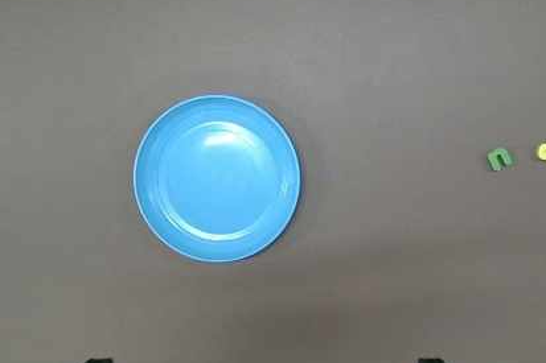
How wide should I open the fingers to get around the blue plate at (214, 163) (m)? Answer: 0.197 meters
